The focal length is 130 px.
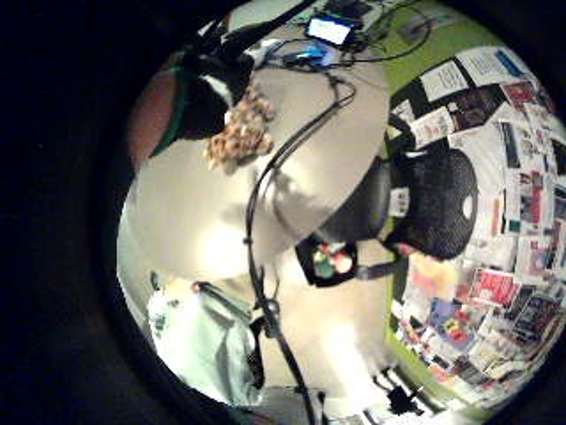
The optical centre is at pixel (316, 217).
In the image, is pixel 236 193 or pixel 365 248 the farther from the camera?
pixel 365 248

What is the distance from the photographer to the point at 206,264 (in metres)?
0.203

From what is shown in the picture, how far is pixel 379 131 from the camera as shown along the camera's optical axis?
0.878 ft

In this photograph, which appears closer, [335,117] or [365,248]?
[335,117]

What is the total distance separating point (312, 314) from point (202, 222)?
1617 millimetres

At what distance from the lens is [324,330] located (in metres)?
1.321

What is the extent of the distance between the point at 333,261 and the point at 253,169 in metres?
0.753

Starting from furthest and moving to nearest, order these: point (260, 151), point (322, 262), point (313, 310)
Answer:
point (313, 310), point (322, 262), point (260, 151)

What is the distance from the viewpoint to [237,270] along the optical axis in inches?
8.35

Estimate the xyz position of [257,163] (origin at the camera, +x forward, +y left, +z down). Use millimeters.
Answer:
(218, 106, -96)

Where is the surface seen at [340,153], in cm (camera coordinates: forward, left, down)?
(25.0, -4.8, -12.8)

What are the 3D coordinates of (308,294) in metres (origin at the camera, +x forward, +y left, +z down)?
(1.377, 0.091, 0.879)

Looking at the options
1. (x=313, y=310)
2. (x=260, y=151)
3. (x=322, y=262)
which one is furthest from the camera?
(x=313, y=310)

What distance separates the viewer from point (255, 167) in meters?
0.217

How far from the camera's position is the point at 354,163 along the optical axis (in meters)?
0.258

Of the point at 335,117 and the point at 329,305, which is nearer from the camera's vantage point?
the point at 335,117

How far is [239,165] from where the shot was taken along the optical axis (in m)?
0.213

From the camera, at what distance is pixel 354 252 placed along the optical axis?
34.73 inches

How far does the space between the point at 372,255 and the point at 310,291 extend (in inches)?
31.41

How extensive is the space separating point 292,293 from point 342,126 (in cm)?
156.8

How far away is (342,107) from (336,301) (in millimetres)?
1679

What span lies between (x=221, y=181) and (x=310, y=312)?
64.81 inches

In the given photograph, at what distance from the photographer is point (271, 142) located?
21.5 centimetres
